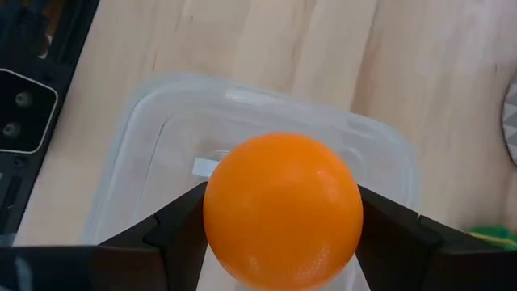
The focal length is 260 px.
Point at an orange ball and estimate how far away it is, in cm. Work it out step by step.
Location: (282, 211)
Edge pixels: (203, 212), (363, 212)
Apparent span = 363 - 203 = 160 px
Physical span ~ 5.0 cm
Depth = focal length * physical span / apparent span = 260 * 5.0 / 160 = 8.1 cm
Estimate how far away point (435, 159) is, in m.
0.200
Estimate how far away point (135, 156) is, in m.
0.180
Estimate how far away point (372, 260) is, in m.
0.083
